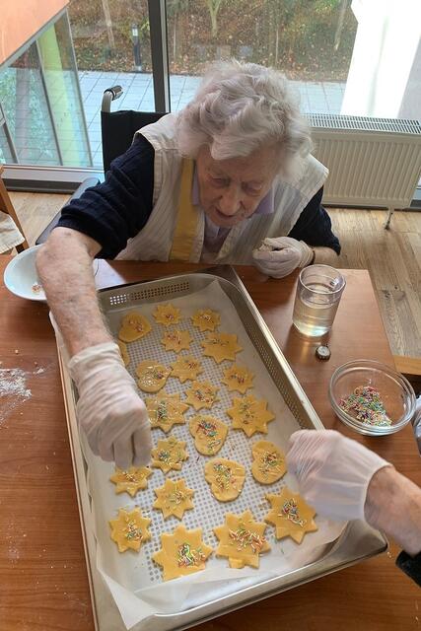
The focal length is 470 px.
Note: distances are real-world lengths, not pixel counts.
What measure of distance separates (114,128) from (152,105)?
1.34 m

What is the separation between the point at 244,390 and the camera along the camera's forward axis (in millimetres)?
1121

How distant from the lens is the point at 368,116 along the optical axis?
281 centimetres

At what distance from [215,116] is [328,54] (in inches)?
73.5

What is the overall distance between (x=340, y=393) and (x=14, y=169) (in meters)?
2.98

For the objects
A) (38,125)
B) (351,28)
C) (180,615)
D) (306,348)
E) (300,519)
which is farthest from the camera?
(38,125)

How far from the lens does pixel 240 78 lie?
1160mm

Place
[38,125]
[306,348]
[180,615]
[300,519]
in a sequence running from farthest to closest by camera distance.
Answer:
[38,125] → [306,348] → [300,519] → [180,615]

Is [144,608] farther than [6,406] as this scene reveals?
No

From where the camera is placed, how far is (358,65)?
2.67 meters

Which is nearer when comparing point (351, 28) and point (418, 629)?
point (418, 629)

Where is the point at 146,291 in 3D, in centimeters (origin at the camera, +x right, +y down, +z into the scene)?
(-17, -6, 127)

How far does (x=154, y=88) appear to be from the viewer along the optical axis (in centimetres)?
278

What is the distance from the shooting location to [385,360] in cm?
114

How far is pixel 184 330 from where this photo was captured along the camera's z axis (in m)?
1.24

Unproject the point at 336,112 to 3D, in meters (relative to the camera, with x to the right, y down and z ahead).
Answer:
(0.77, -1.23, 2.89)

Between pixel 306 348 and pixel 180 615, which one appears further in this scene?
pixel 306 348

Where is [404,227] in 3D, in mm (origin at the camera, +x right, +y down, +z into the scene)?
(1250, -568, 3051)

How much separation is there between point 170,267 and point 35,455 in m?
0.62

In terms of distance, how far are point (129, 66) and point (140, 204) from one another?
74.2 inches

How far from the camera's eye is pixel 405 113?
9.45ft

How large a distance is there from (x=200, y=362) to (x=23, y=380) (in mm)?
415

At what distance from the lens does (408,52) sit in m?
2.60
